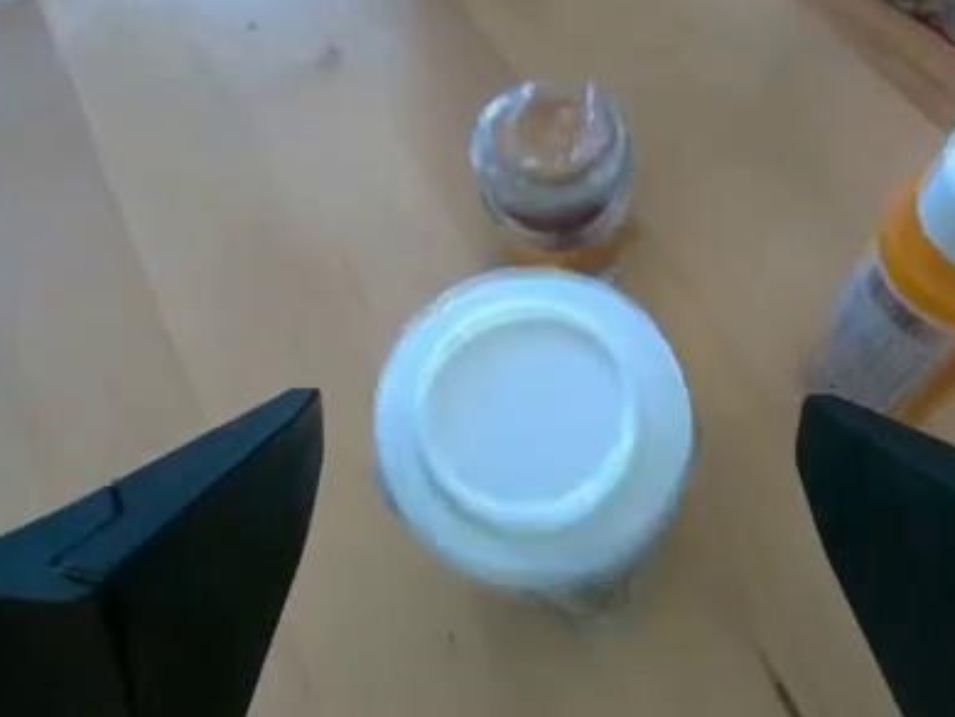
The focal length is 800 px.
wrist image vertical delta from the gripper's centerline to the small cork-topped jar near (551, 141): Up by 2.3 cm
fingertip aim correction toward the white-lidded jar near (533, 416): Left by 0.3 cm, then up by 0.1 cm
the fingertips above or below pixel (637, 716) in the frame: Above
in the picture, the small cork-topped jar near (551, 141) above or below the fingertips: Above
